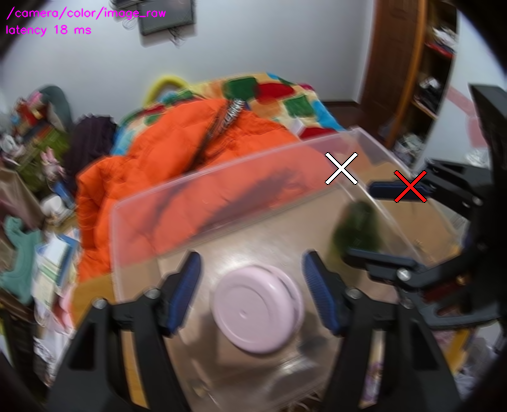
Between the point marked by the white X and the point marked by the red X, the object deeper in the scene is the point marked by the white X.
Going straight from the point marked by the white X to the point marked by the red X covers 104 millimeters.
